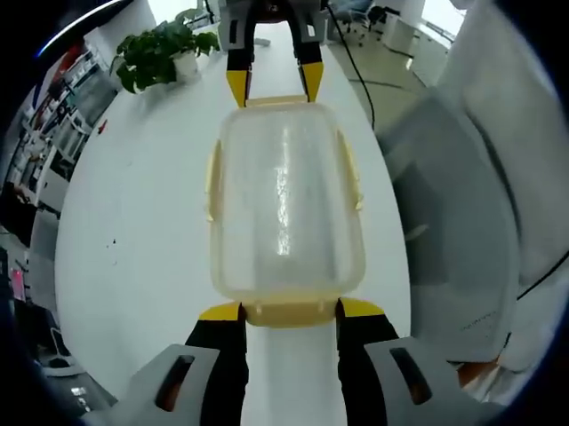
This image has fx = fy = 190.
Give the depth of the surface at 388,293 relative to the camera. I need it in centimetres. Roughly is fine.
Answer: It's roughly 25 cm from the lens.
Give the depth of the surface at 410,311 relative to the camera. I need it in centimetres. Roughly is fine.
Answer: It's roughly 23 cm from the lens.
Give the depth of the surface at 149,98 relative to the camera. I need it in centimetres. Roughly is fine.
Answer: It's roughly 47 cm from the lens.
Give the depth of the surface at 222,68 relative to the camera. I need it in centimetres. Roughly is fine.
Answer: It's roughly 48 cm from the lens.
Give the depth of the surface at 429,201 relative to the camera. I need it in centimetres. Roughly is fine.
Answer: It's roughly 26 cm from the lens.
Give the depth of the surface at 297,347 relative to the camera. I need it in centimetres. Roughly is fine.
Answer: It's roughly 23 cm from the lens.
